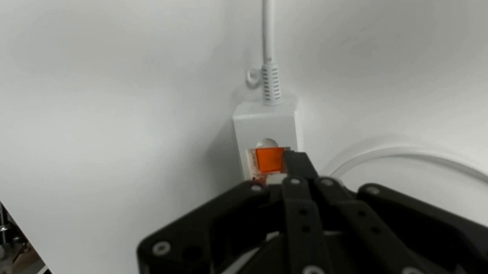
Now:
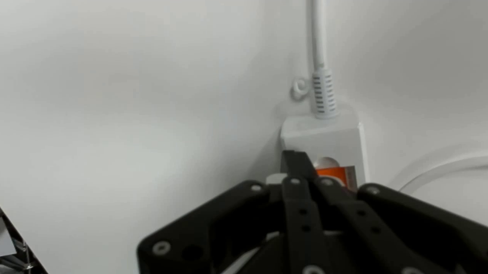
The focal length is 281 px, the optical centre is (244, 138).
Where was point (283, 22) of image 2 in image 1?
[240, 18]
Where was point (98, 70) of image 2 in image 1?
[70, 47]
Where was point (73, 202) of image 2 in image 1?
[44, 170]
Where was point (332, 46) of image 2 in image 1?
[280, 43]
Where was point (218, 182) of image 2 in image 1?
[180, 157]
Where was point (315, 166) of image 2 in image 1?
[259, 146]
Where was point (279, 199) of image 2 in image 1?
on the gripper
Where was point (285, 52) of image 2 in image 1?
[240, 45]
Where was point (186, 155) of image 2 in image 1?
[151, 131]
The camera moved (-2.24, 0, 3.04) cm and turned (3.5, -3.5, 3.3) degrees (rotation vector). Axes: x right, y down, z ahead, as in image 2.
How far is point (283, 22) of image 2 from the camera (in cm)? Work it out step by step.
Same point in image 1: (240, 18)
Lens distortion: small
Corrected for the turn = (240, 18) rotated by (-3.5, 3.5, -3.3) degrees = (251, 38)
Shift in x = 251 − 283 = -32 px
Pixels from centre = 251 − 244 = 7 px
Depth = (focal length × move right − pixels from centre × move ahead) / shift = (281 × (-2.24) − 7 × 3.04) / (-32) = (-629.44 − 21.28) / (-32) = -650.72 / (-32) = 20.3 cm
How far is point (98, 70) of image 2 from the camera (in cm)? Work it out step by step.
Same point in image 1: (70, 47)
Lens distortion: small
Corrected for the turn = (70, 47) rotated by (-3.5, 3.5, -3.3) degrees = (91, 78)
Shift in y = 78 − 70 = 8 px, too small to triangulate
Depth by eye ≈ 23.8 cm
